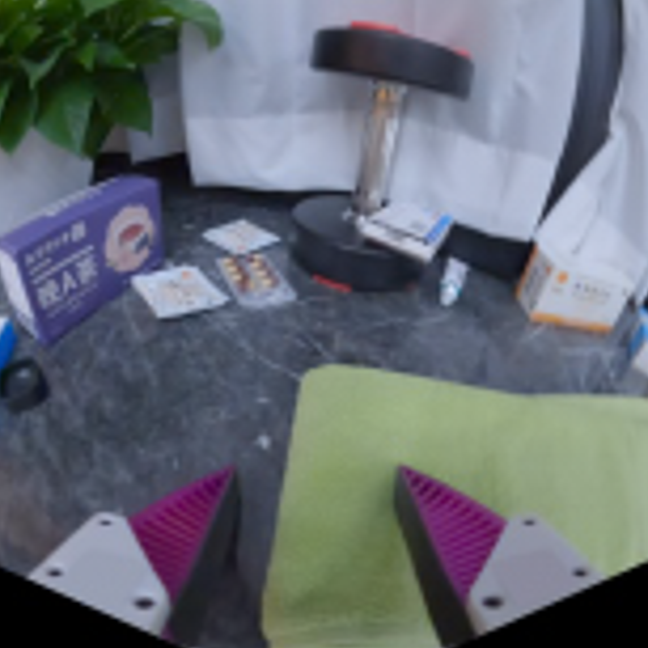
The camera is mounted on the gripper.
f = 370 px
What's the depth of point (438, 235) in this frame?
[A] 58 cm [B] 36 cm [C] 93 cm [D] 22 cm
B
What's the depth of point (184, 429) in this frame?
[A] 5 cm [B] 11 cm [C] 49 cm [D] 23 cm
D
What's the depth of point (65, 493) in this frame?
[A] 72 cm [B] 27 cm [C] 17 cm [D] 44 cm
C
What's the depth of point (273, 108) in this frame?
[A] 40 cm [B] 4 cm [C] 19 cm [D] 9 cm
A
What's the depth of point (99, 387) in this frame?
[A] 50 cm [B] 106 cm [C] 24 cm
C
